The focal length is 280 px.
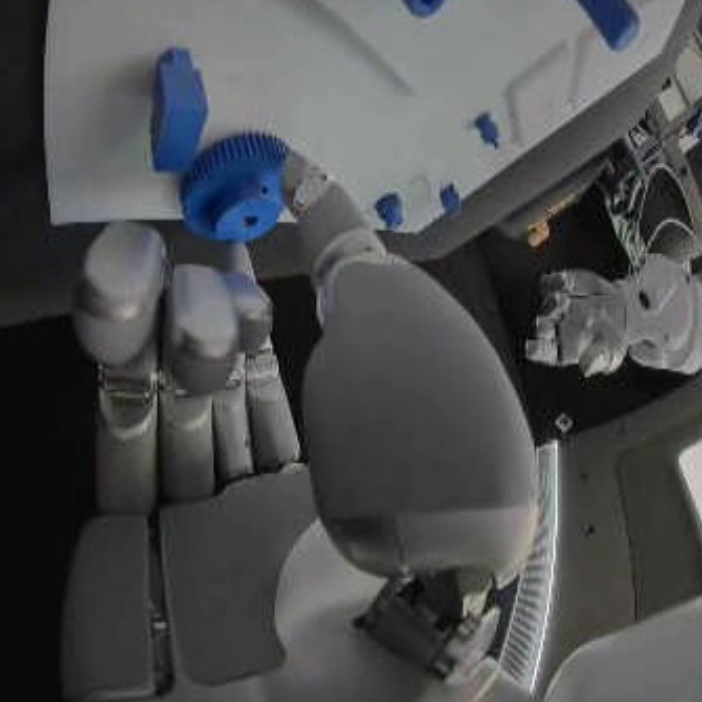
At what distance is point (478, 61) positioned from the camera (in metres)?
0.110

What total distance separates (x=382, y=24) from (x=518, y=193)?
1.769ft

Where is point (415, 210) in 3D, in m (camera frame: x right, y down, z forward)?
(0.075, -0.121, 0.294)

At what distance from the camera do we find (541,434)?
8.545 feet

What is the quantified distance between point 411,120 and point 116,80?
149 mm

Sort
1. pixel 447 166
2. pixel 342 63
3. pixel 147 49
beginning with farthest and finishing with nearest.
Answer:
1. pixel 447 166
2. pixel 342 63
3. pixel 147 49

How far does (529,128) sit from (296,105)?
0.230 meters

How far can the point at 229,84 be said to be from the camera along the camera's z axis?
0.248ft

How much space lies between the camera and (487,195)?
1.292 ft

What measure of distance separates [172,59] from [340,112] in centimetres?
8.1

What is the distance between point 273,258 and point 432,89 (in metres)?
0.193

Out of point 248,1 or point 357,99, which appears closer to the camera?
point 248,1

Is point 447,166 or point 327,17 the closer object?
point 327,17

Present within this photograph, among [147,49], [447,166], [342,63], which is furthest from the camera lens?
[447,166]

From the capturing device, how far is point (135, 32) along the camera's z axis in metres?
0.041

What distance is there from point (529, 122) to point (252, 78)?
0.237 metres

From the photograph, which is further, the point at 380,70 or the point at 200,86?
the point at 380,70

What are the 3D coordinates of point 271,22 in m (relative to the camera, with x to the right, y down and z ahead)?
(-0.021, -0.082, 0.061)

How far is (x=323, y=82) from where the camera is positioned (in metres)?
0.094

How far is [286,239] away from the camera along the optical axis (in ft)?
0.786

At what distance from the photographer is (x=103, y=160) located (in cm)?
7.0

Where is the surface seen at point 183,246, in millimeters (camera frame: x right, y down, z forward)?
(-111, -55, 160)

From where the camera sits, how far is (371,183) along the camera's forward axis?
0.196 meters
